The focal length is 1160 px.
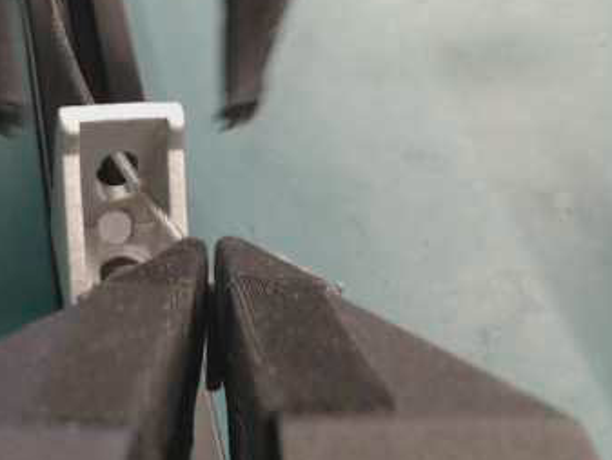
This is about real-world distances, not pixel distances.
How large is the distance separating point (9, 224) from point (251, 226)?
0.171 feet

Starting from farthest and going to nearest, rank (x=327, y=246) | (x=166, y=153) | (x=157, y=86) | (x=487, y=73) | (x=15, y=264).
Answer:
(x=487, y=73) > (x=157, y=86) > (x=327, y=246) > (x=15, y=264) > (x=166, y=153)

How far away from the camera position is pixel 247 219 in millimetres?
252

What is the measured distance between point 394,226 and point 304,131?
0.109 feet

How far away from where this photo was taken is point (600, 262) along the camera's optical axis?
0.266 m

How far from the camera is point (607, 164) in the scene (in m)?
0.289

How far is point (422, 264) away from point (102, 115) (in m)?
0.104

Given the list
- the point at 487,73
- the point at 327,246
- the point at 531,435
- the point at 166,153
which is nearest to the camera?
the point at 531,435

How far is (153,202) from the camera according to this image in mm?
180

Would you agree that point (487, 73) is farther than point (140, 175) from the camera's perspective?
Yes

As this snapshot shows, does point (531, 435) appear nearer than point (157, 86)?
Yes

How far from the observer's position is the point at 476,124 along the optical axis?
0.289 metres

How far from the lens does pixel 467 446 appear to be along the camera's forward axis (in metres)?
0.094

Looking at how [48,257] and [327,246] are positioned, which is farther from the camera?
[327,246]

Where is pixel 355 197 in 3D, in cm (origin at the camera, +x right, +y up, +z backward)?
(1.1, 0.7, -26.3)

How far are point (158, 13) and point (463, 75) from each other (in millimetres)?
79

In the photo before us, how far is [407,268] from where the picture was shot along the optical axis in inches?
9.93

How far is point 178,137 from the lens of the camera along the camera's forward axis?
17.3 centimetres

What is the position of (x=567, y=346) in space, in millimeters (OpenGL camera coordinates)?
(54, -24, -247)

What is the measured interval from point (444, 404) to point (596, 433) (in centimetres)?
1.4

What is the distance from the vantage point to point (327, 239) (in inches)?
9.97

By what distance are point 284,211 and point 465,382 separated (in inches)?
5.92

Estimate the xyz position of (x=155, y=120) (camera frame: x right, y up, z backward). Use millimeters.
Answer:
(-22, 16, -171)
